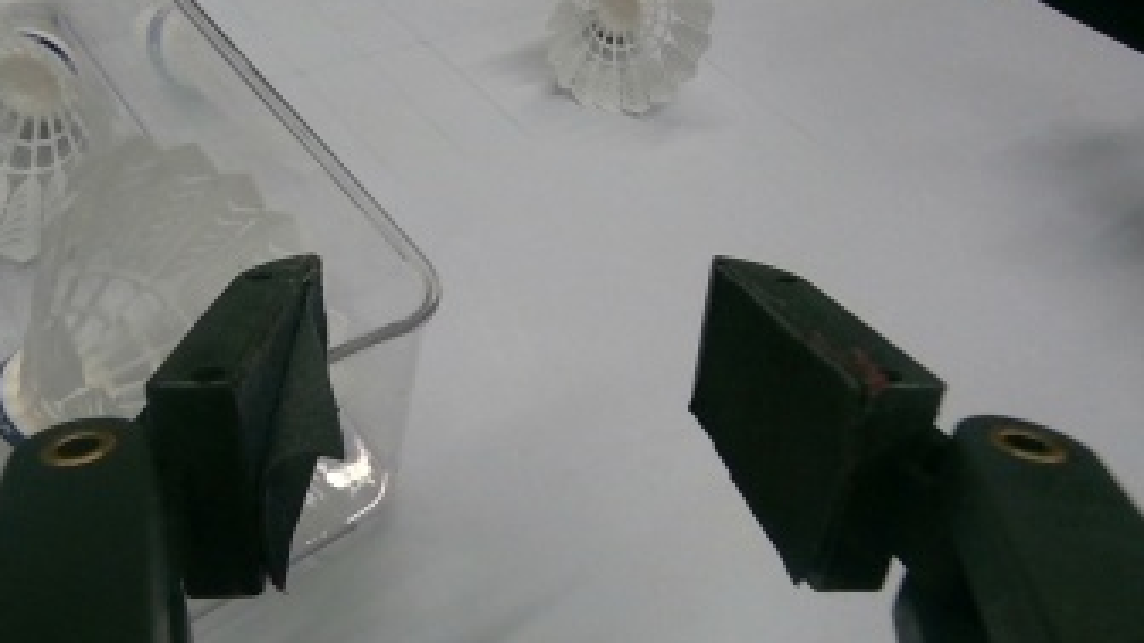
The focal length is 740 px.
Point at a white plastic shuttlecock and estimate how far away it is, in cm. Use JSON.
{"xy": [628, 25], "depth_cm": 29.9}
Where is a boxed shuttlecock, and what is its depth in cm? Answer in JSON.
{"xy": [39, 161], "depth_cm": 22.2}
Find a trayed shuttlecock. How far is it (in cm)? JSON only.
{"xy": [168, 226], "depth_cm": 14.6}
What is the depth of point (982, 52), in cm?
40.6
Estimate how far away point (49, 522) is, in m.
0.065
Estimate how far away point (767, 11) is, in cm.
39.6
